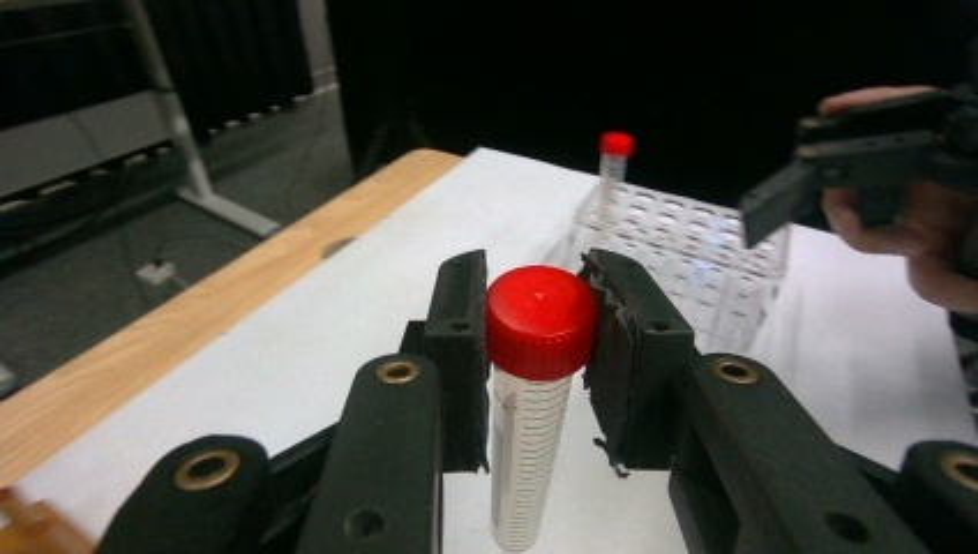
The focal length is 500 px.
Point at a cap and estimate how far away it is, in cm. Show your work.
Pixel: (540, 305)
Edge pixels: (542, 266), (542, 379)
Apparent span = 379 - 266 = 113 px
Actual span ≈ 2.1 cm
Depth = focal length * actual span / apparent span = 500 * 2.1 / 113 = 9.3 cm
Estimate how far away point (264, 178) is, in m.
1.873
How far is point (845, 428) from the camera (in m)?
0.325
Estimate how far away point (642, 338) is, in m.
0.072
